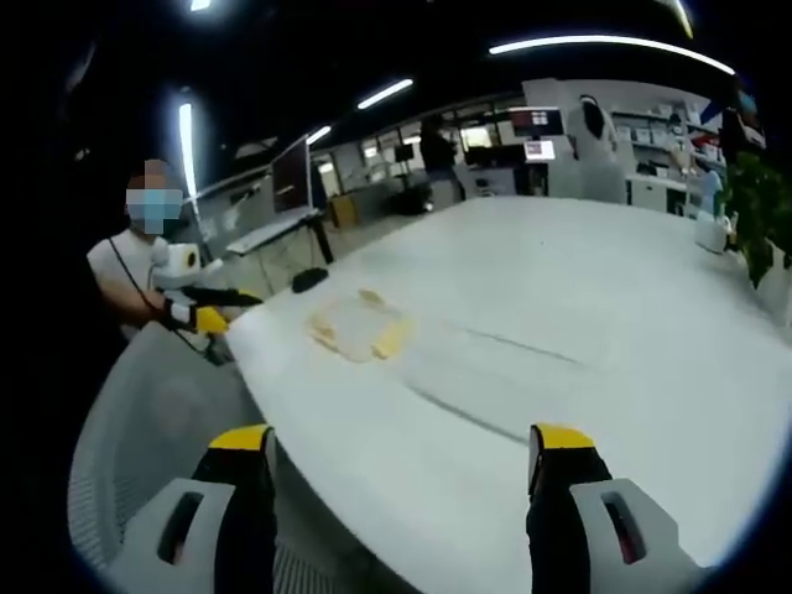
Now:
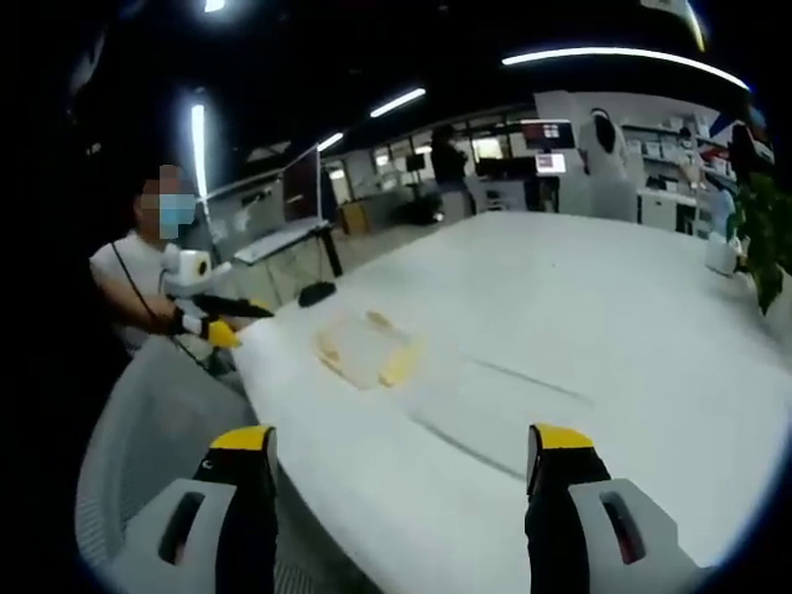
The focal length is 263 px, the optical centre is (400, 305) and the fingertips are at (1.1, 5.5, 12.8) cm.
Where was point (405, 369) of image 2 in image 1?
[399, 342]
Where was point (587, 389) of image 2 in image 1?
[584, 355]
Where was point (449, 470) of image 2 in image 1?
[448, 437]
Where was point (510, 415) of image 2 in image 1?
[507, 381]
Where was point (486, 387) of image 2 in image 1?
[482, 356]
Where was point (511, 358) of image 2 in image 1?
[505, 328]
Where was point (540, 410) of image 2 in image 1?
[538, 376]
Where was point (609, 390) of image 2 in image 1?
[606, 357]
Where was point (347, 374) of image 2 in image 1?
[341, 350]
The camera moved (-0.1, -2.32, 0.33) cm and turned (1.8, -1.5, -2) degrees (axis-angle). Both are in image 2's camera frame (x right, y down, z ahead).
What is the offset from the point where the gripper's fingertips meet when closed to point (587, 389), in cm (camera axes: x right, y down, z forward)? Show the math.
In image 1: (584, 355)
Lens distortion: too large to triangulate
Depth by eye ≈ 21.7 cm
Right of the camera ≈ 19.8 cm
Down from the camera ≈ 8.9 cm
Offset = (right, down, depth) - fingertips = (19.8, 8.9, 21.7) - (1.1, 5.5, 12.8) = (18.7, 3.4, 8.9) cm
Between the fingers? no
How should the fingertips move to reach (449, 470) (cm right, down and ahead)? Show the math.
In image 1: (448, 437)
Lens distortion: too large to triangulate
Depth by eye ≈ 18.9 cm
Right of the camera ≈ 4.2 cm
Down from the camera ≈ 14.1 cm
Offset = (right, down, depth) - fingertips = (4.2, 14.1, 18.9) - (1.1, 5.5, 12.8) = (3.1, 8.6, 6.1) cm
Between the fingers? no
